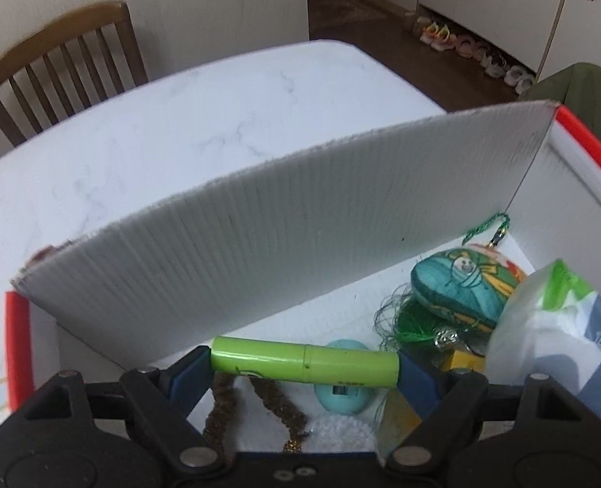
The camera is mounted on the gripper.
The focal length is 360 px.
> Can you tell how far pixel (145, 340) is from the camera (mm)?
173
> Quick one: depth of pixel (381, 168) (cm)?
14.9
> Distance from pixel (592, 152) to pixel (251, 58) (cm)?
36.2
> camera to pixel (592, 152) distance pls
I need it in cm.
13.8
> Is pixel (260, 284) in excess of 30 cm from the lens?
no
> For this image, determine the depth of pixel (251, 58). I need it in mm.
383
